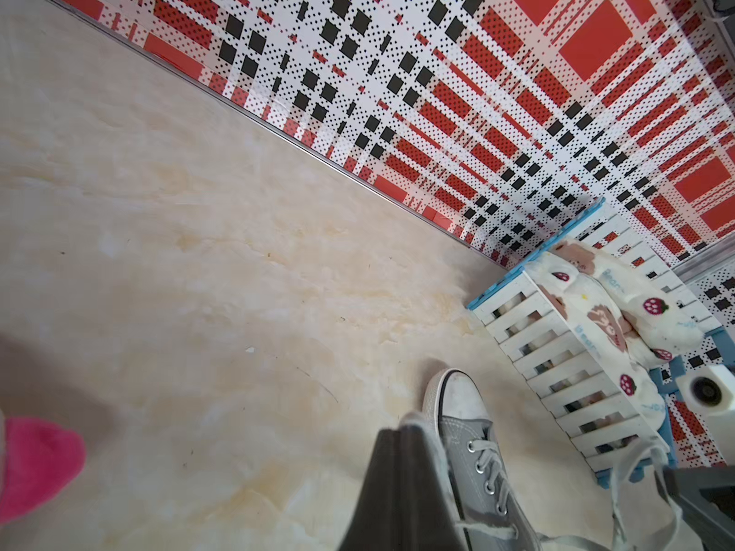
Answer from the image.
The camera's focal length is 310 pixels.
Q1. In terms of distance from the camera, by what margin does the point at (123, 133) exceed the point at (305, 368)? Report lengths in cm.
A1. 4.4 cm.

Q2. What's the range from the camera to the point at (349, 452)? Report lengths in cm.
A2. 26.1 cm.

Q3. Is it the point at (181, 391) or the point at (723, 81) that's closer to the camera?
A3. The point at (181, 391).

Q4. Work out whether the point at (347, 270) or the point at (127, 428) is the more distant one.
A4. The point at (347, 270).

